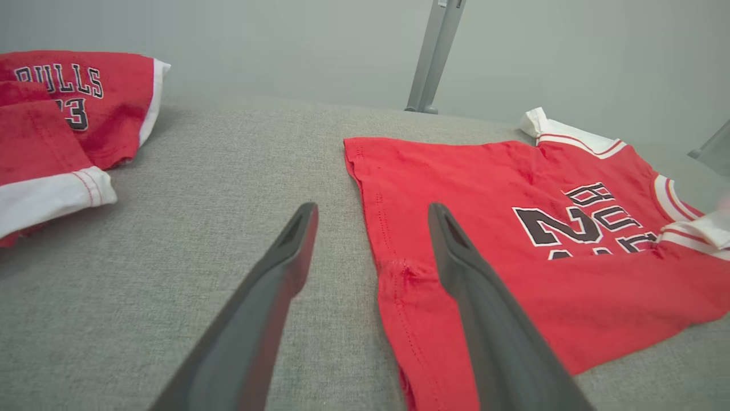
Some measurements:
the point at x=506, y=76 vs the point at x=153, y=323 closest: The point at x=153, y=323.
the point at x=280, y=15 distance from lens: 56.8 cm.
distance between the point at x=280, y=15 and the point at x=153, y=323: 61.1 cm.
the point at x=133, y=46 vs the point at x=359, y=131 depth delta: 24.5 cm.
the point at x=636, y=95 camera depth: 74.4 cm.
